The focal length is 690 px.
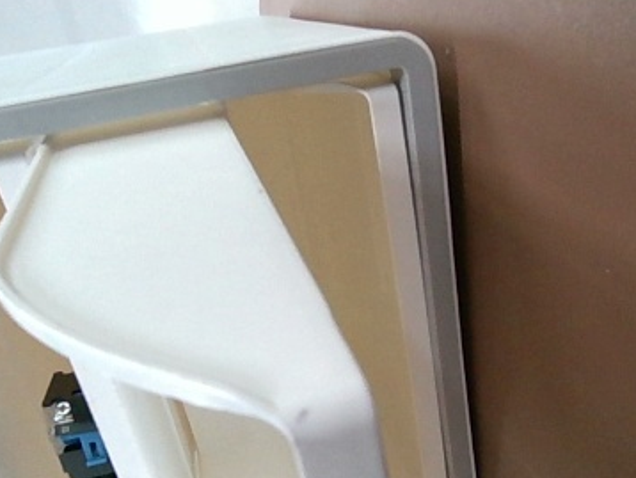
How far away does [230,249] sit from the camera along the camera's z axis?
144mm

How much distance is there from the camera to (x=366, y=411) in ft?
0.32

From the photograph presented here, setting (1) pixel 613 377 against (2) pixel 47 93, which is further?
(2) pixel 47 93

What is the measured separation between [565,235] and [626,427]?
0.197 ft

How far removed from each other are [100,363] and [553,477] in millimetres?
192

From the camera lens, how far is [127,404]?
0.29 m

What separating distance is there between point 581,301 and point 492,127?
0.07 metres

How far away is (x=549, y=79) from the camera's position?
19.6 centimetres

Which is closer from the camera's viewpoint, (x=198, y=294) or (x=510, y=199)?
(x=198, y=294)

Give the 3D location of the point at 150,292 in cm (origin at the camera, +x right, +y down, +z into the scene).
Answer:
(-3.0, 1.0, 13.1)

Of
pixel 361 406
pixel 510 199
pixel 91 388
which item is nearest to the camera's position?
pixel 361 406

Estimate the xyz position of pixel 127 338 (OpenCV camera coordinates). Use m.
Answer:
(-0.030, 0.016, 0.116)

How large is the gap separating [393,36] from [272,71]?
46 millimetres

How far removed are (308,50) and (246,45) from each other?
5.8 centimetres

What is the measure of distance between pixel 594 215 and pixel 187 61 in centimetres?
16.3

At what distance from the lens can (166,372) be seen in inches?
4.13

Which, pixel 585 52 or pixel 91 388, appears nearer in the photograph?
pixel 585 52

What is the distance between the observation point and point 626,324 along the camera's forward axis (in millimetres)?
178

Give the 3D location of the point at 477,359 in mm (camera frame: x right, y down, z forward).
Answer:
(72, 55, 305)

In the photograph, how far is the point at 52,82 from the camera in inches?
11.13

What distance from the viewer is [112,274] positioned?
140 mm

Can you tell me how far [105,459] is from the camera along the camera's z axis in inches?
11.87

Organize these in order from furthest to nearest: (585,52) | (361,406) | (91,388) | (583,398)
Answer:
(91,388)
(583,398)
(585,52)
(361,406)
